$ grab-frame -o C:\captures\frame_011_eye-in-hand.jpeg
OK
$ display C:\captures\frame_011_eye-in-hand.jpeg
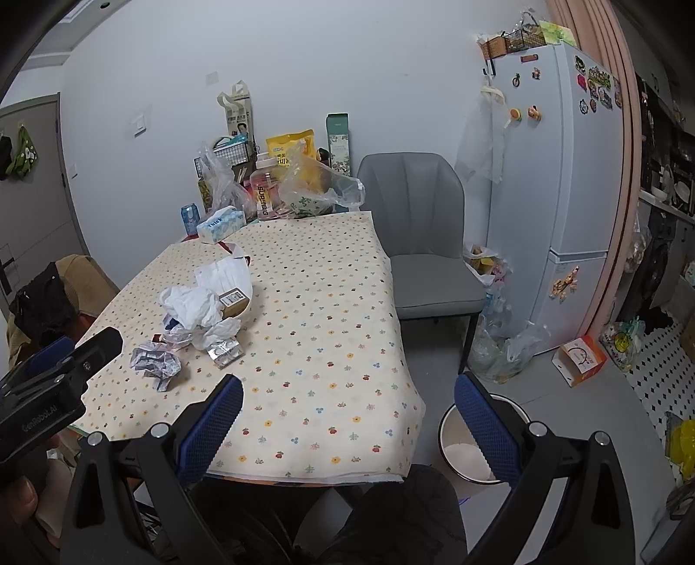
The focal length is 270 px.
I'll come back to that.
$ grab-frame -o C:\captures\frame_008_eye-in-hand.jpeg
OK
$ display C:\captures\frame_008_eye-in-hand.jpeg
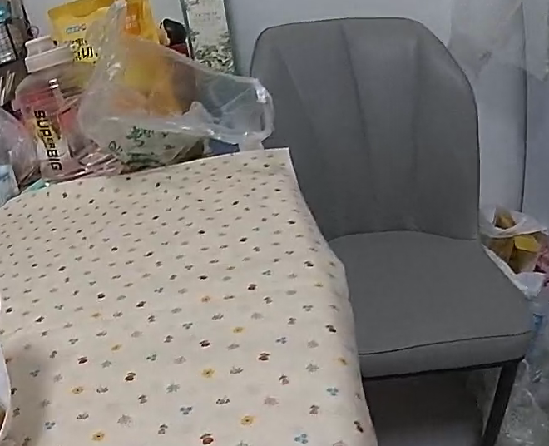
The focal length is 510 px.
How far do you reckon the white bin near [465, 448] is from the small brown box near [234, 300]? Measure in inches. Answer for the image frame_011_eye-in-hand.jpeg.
Estimated: 29.4 inches.
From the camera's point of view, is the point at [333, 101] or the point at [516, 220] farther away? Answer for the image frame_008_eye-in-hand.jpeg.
I'd go with the point at [516, 220].
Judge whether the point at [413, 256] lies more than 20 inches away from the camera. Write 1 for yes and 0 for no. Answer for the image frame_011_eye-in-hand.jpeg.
1
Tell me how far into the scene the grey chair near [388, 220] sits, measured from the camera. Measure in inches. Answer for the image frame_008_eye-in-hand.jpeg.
Roughly 44.2 inches.
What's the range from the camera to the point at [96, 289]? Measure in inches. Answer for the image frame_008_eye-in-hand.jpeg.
It's 16.9 inches away.
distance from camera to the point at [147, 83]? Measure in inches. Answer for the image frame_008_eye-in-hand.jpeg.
23.7 inches, roughly.
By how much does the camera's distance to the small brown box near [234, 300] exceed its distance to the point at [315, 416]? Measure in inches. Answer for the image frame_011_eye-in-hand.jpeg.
It's 3.9 inches farther away.
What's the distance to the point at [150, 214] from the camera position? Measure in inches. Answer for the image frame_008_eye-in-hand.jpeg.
It's about 22.3 inches away.
